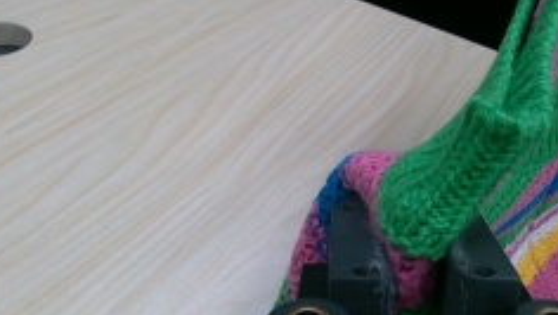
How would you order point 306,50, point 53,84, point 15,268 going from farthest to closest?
1. point 306,50
2. point 53,84
3. point 15,268

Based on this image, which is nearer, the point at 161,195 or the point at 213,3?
the point at 161,195

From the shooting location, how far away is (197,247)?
257mm

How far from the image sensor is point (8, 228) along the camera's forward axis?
0.863 feet

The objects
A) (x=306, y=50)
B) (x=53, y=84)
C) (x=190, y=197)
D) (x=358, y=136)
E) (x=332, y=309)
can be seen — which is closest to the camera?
(x=332, y=309)

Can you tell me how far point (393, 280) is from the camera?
0.287ft

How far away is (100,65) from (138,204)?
139mm

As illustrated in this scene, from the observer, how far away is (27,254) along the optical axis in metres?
0.251

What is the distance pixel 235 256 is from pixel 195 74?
16.5cm

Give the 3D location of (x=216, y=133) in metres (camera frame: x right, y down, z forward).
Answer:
(-0.037, -0.014, 0.326)

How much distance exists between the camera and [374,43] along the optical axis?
0.427 m

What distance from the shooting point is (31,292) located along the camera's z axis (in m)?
0.236

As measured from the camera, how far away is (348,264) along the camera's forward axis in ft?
0.265

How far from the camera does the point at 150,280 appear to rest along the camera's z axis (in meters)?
0.242

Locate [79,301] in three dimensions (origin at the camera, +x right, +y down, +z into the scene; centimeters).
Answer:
(-8.6, 6.3, 23.2)

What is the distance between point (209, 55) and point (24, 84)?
11.9 cm

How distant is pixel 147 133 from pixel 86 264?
99 mm

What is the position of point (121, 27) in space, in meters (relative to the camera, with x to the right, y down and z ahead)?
(-0.116, -0.097, 0.417)

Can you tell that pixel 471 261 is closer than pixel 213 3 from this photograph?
Yes

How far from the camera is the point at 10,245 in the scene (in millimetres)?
256

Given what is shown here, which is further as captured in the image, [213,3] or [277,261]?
[213,3]

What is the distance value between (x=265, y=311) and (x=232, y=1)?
0.313 m

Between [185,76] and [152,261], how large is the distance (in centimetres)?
15.9
